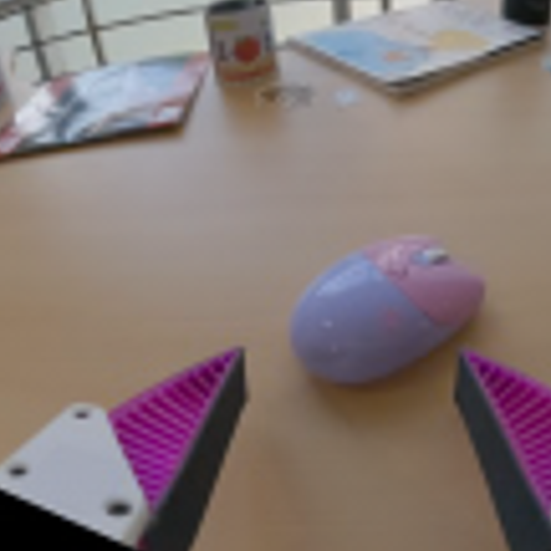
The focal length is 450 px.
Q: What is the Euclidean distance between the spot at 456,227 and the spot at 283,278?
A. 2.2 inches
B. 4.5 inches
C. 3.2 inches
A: B. 4.5 inches
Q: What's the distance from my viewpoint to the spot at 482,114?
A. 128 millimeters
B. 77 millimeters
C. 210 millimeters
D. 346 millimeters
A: D. 346 millimeters
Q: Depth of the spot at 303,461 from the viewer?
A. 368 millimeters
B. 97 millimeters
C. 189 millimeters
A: C. 189 millimeters
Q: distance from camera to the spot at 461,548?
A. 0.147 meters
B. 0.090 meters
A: A. 0.147 meters
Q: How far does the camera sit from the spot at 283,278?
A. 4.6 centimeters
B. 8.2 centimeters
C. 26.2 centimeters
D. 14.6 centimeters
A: C. 26.2 centimeters
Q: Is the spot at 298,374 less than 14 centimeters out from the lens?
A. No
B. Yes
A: A. No
